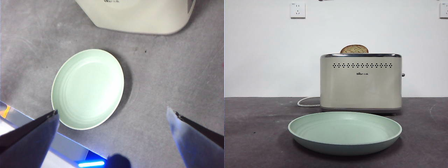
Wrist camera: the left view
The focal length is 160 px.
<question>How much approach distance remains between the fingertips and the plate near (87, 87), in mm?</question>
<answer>Approx. 250 mm.</answer>
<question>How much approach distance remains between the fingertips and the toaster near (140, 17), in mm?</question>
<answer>Approx. 223 mm.</answer>
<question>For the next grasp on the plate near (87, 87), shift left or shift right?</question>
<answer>Left.</answer>
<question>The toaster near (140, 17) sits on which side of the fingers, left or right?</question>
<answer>Right.</answer>
